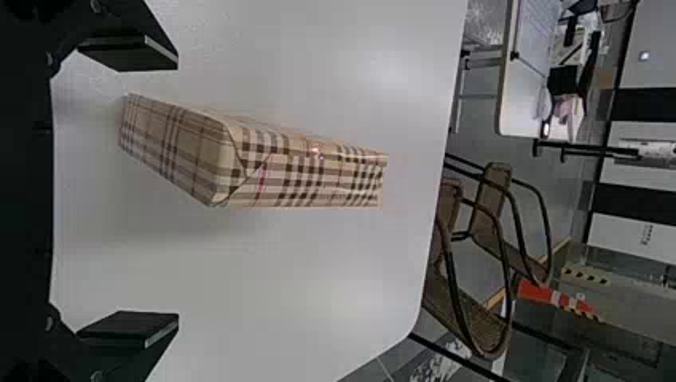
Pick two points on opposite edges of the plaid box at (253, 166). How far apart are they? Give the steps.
Real span ≈ 14.0 cm
Edge pixels: (119, 139), (380, 193)
Apparent span = √((380 - 119)² + (193 - 139)²) = 267 px
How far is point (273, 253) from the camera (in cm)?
28.2
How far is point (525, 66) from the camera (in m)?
0.992
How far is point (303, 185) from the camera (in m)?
0.146
